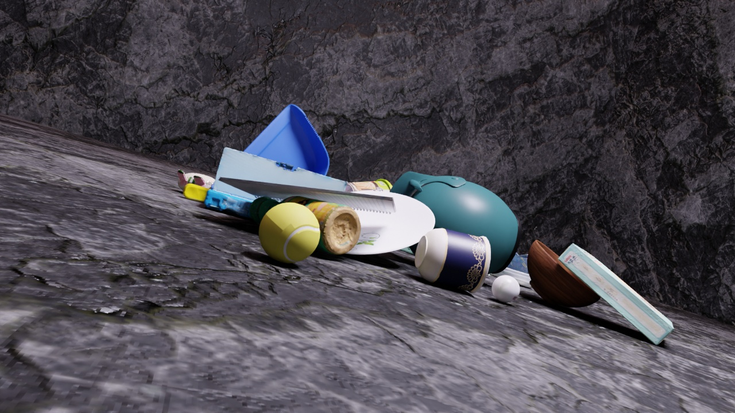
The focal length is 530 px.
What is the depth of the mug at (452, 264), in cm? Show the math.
Opposite edges: (415, 252), (489, 267)
Real size: about 11.3 cm
Size in the image = sqrt((489 - 415)^2 + (267 - 252)^2) = 76 px
Distance = focal length * real size / size in the image = 530 * 11.3 / 76 = 78.8 cm
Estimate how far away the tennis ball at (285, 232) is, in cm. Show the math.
Opposite edges: (258, 232), (320, 232)
Real size: about 6.7 cm
Size in the image = 320 - 258 = 62 px
Distance = focal length * real size / size in the image = 530 * 6.7 / 62 = 57.3 cm
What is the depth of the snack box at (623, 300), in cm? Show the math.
Opposite edges: (566, 248), (666, 335)
Real size: about 22.5 cm
Size in the image = sqrt((666 - 566)^2 + (335 - 248)^2) = 133 px
Distance = focal length * real size / size in the image = 530 * 22.5 / 133 = 89.7 cm
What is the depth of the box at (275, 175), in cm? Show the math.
Opposite edges: (221, 157), (345, 190)
Real size: about 23.1 cm
Size in the image = sqrt((345 - 221)^2 + (190 - 157)^2) = 128 px
Distance = focal length * real size / size in the image = 530 * 23.1 / 128 = 95.6 cm
